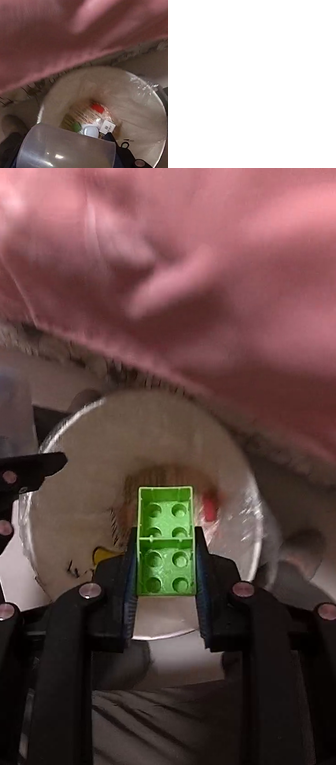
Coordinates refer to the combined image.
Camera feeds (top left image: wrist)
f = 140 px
In terms of distance to the camera, which is greater: the point at <121, 136> or the point at <87, 151>?
The point at <121, 136>.
What's the distance from my viewpoint to the point at <67, 122>? Round it.
~19in.
Give me the range from the camera to the point at <41, 29>. Round it.
~3in.
How do the point at <60, 21> and the point at <160, 29> compare, which is closer to the camera?
The point at <60, 21>.
How much is the distance from the point at <36, 132> to the point at <60, 21>? Round it.
~3in.
